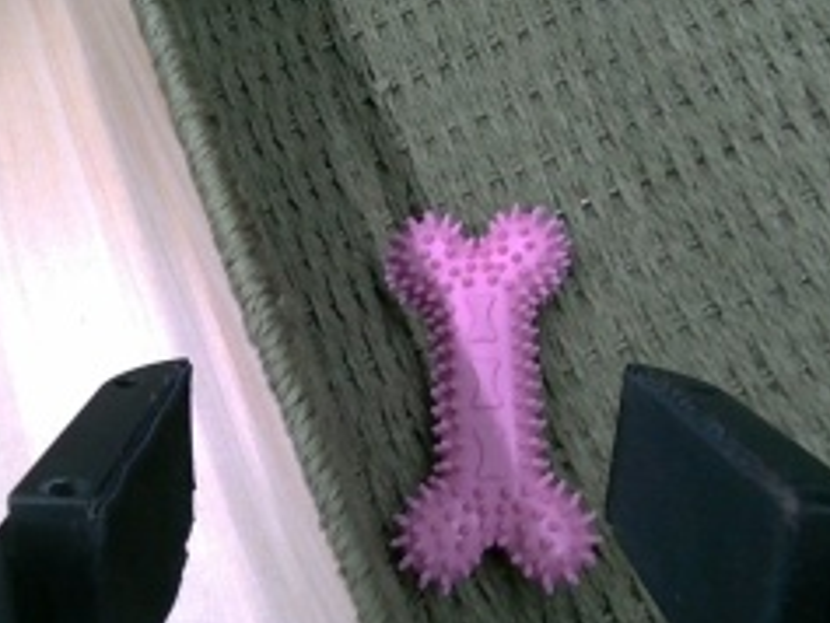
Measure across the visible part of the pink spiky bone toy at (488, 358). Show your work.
Actual size ~ 9.6 cm
Endpoints: (483, 234), (496, 548)
Size in the image = sqrt((496 - 483)**2 + (548 - 234)**2) = 314 px
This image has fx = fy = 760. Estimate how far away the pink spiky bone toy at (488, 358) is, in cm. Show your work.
Depth = focal length * actual size / size in the image = 760 * 9.6 / 314 = 23.2 cm
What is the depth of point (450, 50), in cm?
28.9
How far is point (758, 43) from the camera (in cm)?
27.0
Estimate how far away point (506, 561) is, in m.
0.239
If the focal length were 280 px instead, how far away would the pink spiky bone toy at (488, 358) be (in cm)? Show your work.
Depth = focal length * actual size / size in the image = 280 * 9.6 / 314 = 8.6 cm
